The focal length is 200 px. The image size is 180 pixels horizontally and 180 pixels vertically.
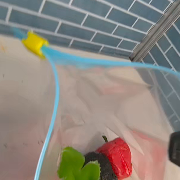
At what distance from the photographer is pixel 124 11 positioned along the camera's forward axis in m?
0.630

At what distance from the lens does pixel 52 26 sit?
561mm

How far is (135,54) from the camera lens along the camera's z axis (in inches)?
32.15

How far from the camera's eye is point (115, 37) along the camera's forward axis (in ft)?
2.313

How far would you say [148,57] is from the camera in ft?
2.621

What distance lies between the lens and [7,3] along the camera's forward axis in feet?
1.537

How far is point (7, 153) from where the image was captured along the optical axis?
31.3cm

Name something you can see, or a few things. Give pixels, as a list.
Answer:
- dark eggplant [104, 171]
- strawberry [117, 155]
- yellow slider [33, 43]

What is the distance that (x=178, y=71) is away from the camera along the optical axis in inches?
27.54
